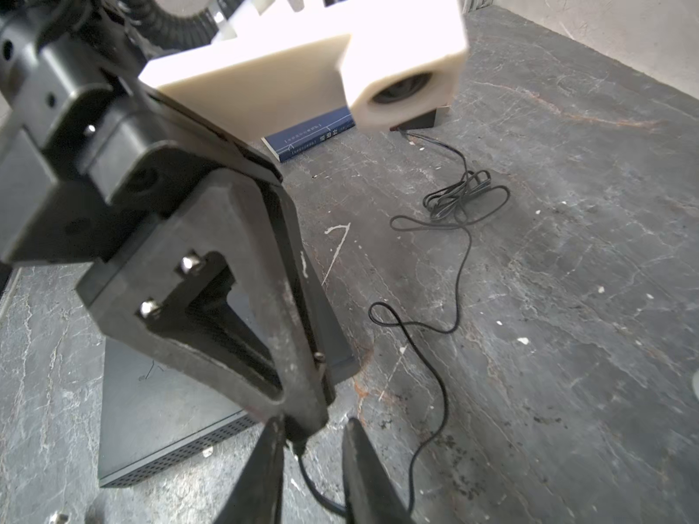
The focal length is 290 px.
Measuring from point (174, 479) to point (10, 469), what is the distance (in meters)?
0.122

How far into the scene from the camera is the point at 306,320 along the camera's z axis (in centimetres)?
10.1

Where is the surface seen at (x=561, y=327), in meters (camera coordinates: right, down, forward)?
(0.139, 0.041, 0.214)

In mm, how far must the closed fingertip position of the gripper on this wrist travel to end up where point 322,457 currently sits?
100

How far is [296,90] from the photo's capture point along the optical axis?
94 millimetres

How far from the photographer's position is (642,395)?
19.0 centimetres

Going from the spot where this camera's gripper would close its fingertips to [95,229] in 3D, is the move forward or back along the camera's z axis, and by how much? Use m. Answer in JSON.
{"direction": "back", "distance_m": 0.021}

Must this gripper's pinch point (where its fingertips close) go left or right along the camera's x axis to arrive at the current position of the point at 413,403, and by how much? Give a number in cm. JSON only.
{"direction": "right", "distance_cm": 5.1}

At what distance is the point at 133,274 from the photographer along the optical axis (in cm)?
8.2

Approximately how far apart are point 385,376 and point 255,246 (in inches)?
5.84

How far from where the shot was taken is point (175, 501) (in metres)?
0.163

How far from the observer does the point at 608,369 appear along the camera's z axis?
0.651ft

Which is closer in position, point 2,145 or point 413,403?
point 2,145

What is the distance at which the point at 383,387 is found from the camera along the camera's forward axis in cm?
19.5

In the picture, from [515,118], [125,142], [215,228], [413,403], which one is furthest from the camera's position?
[515,118]

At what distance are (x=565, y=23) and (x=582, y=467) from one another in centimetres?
53.9

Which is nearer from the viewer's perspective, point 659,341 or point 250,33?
point 250,33

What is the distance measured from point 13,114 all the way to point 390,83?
0.304ft

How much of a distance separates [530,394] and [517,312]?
52 mm

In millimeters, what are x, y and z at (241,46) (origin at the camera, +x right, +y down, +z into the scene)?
(-31, -57, 79)

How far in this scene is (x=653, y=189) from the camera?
0.277m

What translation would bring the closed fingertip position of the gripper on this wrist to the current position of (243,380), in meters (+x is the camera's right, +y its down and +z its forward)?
(-0.023, -0.014, 0.000)

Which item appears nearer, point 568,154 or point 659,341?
point 659,341

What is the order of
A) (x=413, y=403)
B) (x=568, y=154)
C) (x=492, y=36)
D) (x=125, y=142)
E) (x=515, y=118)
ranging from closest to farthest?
1. (x=125, y=142)
2. (x=413, y=403)
3. (x=568, y=154)
4. (x=515, y=118)
5. (x=492, y=36)

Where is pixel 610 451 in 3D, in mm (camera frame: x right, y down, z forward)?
(138, 95, 175)

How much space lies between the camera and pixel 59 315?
0.236 m
